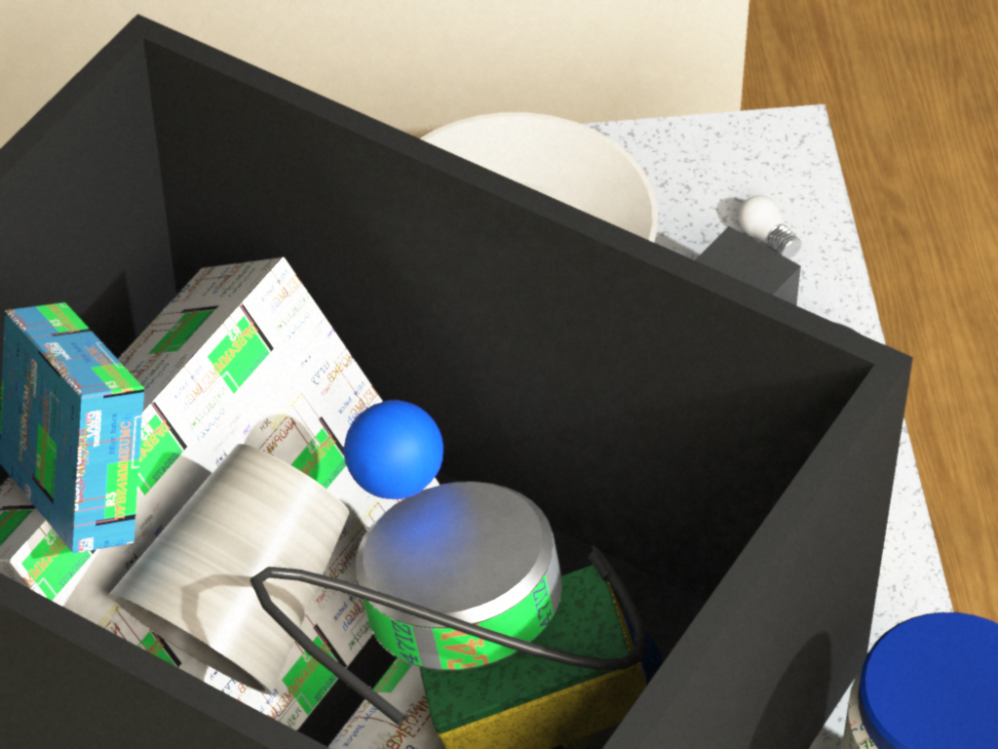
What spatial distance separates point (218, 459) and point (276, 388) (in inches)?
1.83

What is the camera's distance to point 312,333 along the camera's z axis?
136.7 cm

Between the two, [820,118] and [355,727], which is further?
[820,118]

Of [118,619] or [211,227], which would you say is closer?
[118,619]

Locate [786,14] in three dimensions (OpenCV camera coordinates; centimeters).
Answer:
(27.6, -34.6, 287.9)

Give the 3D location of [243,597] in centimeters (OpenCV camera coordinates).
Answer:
(-10.5, 9.1, 123.2)

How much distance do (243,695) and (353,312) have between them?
0.207 m

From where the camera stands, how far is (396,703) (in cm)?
132.6

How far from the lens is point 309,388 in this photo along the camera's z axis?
4.476ft

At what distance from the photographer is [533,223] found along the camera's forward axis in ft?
4.299

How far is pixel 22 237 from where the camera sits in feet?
4.450

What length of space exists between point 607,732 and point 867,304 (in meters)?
0.336

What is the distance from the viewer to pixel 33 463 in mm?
1263

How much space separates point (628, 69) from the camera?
1992 millimetres

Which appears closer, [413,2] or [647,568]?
[647,568]

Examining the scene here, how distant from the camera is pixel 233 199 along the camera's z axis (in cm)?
142.6

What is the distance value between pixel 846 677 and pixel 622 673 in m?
0.176
